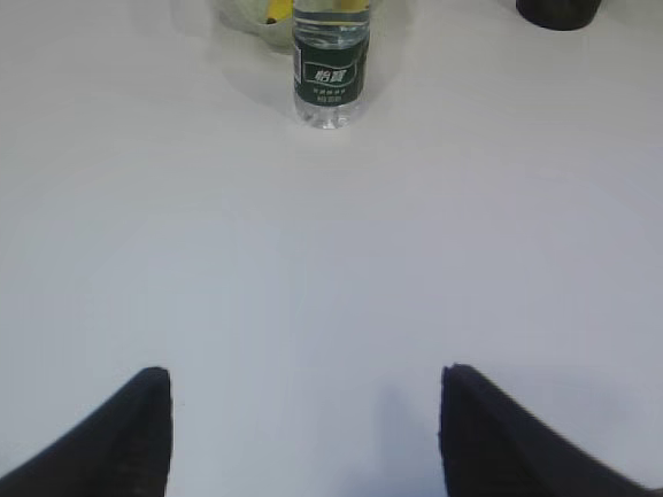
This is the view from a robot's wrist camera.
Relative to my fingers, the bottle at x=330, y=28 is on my right.
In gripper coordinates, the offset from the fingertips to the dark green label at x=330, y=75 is 0.9 in right, 1.8 in up and 14.2 in forward.
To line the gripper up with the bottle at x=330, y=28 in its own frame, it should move 0.8 in right and 3.2 in up.
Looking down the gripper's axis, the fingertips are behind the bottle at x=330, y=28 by 13.5 in.
